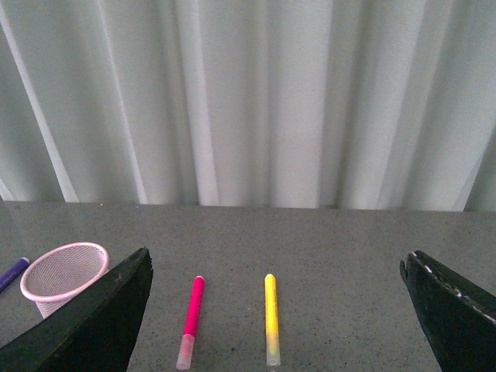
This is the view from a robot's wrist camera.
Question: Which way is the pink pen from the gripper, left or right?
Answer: left

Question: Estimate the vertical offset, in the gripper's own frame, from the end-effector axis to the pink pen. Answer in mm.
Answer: 270 millimeters down

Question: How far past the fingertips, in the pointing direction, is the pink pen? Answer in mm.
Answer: 171 millimeters

